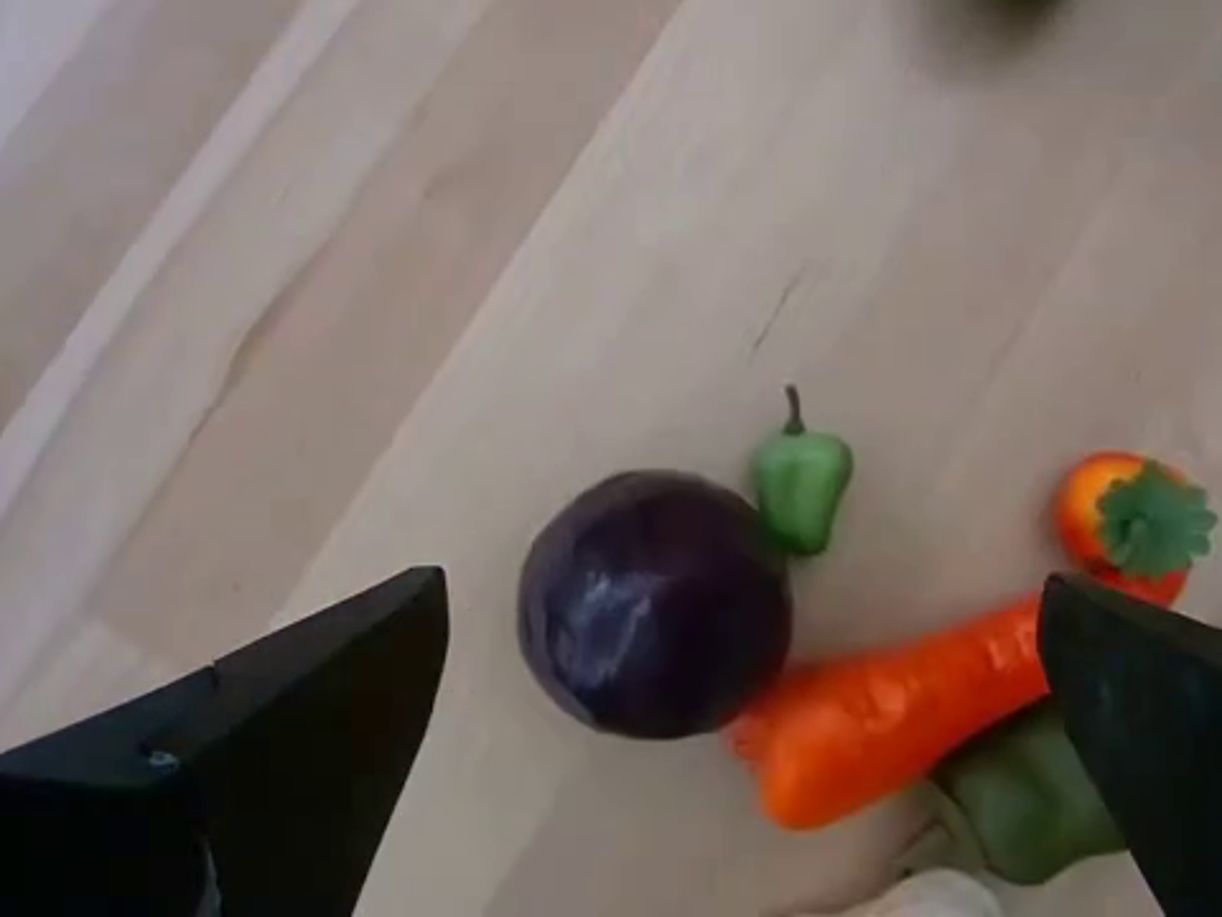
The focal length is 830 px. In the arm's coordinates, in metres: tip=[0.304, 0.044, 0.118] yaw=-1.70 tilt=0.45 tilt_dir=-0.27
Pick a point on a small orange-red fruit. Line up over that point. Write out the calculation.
Small orange-red fruit: pixel (1126, 513)
Going straight down, the gripper lands at: (665, 585)
Offset right in the picture ≈ 0.129 m
Offset up in the picture ≈ 0.018 m
Picture right, in the arm's axes = (cos(yaw), sin(yaw)) = (cos(-1.70), sin(-1.70)) = (-0.129, -0.992)
Picture up, in the arm's axes = (-sin(yaw), cos(yaw)) = (0.992, -0.129)
Move = offset right × picture right + offset up × picture up = 0.129 × (-0.129, -0.992) + 0.018 × (0.992, -0.129) = (0.001, -0.130) m
Goal = tip + move = (0.304, 0.044) + (0.001, -0.130) = (0.305, -0.086) m
Length of the move = √(0.001² + (-0.130)²) = 0.130 m
Lined up to begin with (within 0.02 m)? 0.130 ≥ 0.02, so no
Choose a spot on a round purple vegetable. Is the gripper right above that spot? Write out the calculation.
Round purple vegetable: pixel (655, 604)
Going straight down, the gripper lands at: (665, 585)
Offset right in the picture ≈ -0.002 m
Offset up in the picture ≈ -0.004 m
Picture right, in the arm's axes = (cos(yaw), sin(yaw)) = (cos(-1.70), sin(-1.70)) = (-0.129, -0.992)
Picture up, in the arm's axes = (-sin(yaw), cos(yaw)) = (0.992, -0.129)
Move = offset right × picture right + offset up × picture up = -0.002 × (-0.129, -0.992) + (-0.004) × (0.992, -0.129) = (-0.004, 0.003) m
Goal = tip + move = (0.304, 0.044) + (-0.004, 0.003) = (0.300, 0.047) m
Length of the move = √((-0.004)² + 0.003²) = 0.005 m
Lined up (within 0.02 m)? 0.005 < 0.02, so yes
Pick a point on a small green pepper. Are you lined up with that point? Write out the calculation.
Small green pepper: pixel (803, 485)
Going straight down, the gripper lands at: (665, 585)
Offset right in the picture ≈ 0.040 m
Offset up in the picture ≈ 0.025 m
Picture right, in the arm's axes = (cos(yaw), sin(yaw)) = (cos(-1.70), sin(-1.70)) = (-0.129, -0.992)
Picture up, in the arm's axes = (-sin(yaw), cos(yaw)) = (0.992, -0.129)
Move = offset right × picture right + offset up × picture up = 0.040 × (-0.129, -0.992) + 0.025 × (0.992, -0.129) = (0.020, -0.043) m
Goal = tip + move = (0.304, 0.044) + (0.020, -0.043) = (0.324, 0.001) m
Length of the move = √(0.020² + (-0.043)²) = 0.047 m
Lined up (within 0.02 m)? 0.047 ≥ 0.02, so no
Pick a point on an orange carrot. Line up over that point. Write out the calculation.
Orange carrot: pixel (905, 719)
Going straight down, the gripper lands at: (665, 585)
Offset right in the picture ≈ 0.063 m
Offset up in the picture ≈ -0.035 m
Picture right, in the arm's axes = (cos(yaw), sin(yaw)) = (cos(-1.70), sin(-1.70)) = (-0.129, -0.992)
Picture up, in the arm's axes = (-sin(yaw), cos(yaw)) = (0.992, -0.129)
Move = offset right × picture right + offset up × picture up = 0.063 × (-0.129, -0.992) + (-0.035) × (0.992, -0.129) = (-0.043, -0.058) m
Goal = tip + move = (0.304, 0.044) + (-0.043, -0.058) = (0.261, -0.014) m
Length of the move = √((-0.043)² + (-0.058)²) = 0.072 m
Lined up to begin with (within 0.02 m)? 0.072 ≥ 0.02, so no
